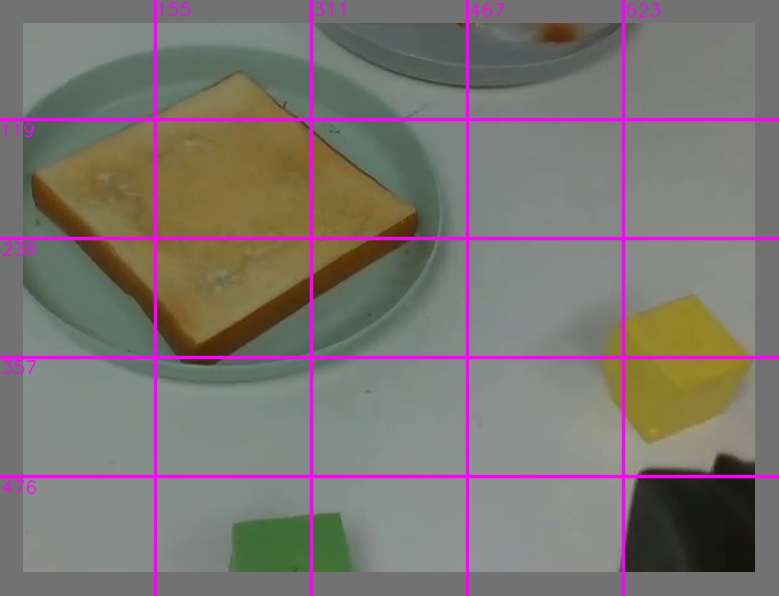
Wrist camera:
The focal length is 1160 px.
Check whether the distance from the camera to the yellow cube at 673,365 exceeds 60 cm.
Nope.

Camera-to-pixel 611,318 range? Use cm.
48.0

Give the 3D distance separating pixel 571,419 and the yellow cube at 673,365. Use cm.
4.3

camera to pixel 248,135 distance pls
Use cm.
49.1

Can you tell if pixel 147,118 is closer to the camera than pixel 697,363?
Nope.

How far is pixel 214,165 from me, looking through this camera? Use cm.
47.6

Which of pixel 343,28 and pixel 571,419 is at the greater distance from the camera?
pixel 343,28

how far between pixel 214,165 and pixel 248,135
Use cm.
2.4

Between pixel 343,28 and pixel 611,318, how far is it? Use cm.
19.4

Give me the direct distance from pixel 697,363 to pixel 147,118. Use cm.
25.4

